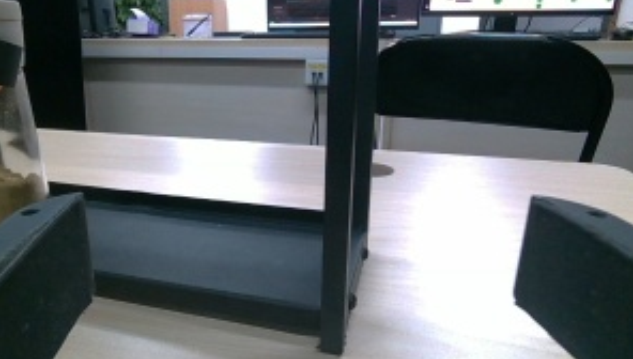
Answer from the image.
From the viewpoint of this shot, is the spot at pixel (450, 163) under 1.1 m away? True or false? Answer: True
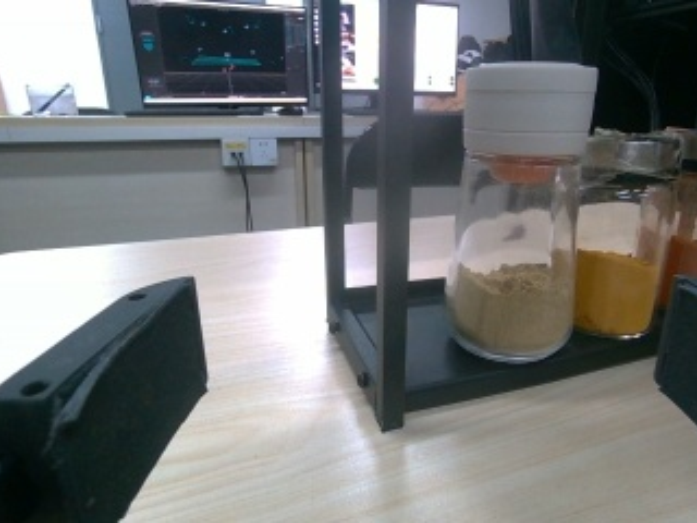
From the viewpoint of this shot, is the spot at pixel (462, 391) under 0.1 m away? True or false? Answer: False
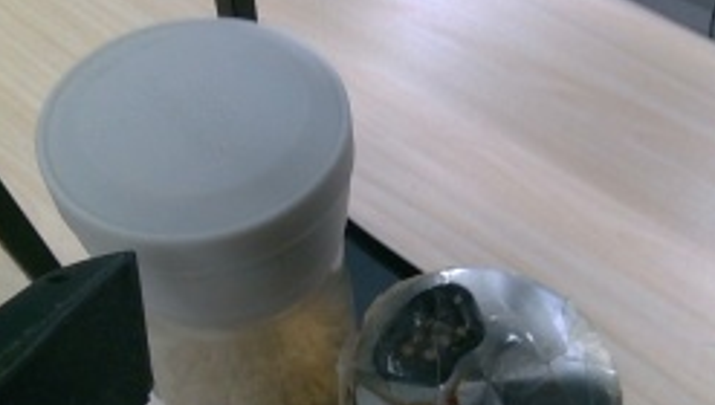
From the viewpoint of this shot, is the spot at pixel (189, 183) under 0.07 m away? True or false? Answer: False
